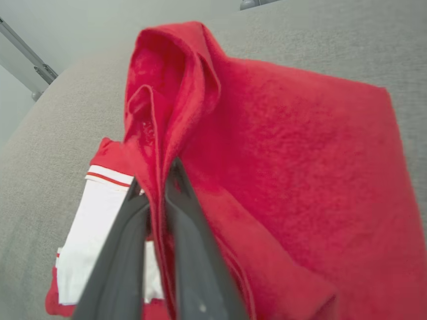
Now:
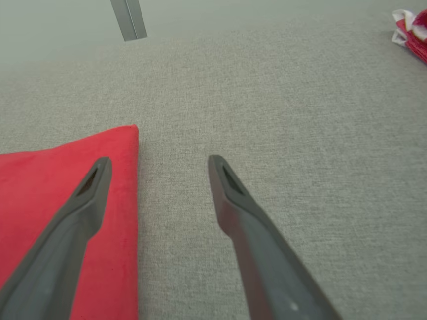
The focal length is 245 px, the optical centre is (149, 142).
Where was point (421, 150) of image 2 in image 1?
out of view
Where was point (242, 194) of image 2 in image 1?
on the gripper
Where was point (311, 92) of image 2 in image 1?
out of view
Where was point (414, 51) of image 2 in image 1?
out of view
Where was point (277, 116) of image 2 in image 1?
out of view
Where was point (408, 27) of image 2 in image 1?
out of view
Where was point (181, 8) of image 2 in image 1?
out of view
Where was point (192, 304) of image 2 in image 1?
out of view
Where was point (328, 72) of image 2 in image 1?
out of view
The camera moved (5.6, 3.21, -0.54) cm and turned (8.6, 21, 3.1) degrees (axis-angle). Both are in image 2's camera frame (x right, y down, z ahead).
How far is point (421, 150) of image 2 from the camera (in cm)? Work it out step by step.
Same point in image 1: out of view, so can't triangulate
Depth by eye ≈ 15.7 cm
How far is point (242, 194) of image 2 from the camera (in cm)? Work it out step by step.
Same point in image 1: it moves with the camera, so can't triangulate
Depth by eye ≈ 8.6 cm
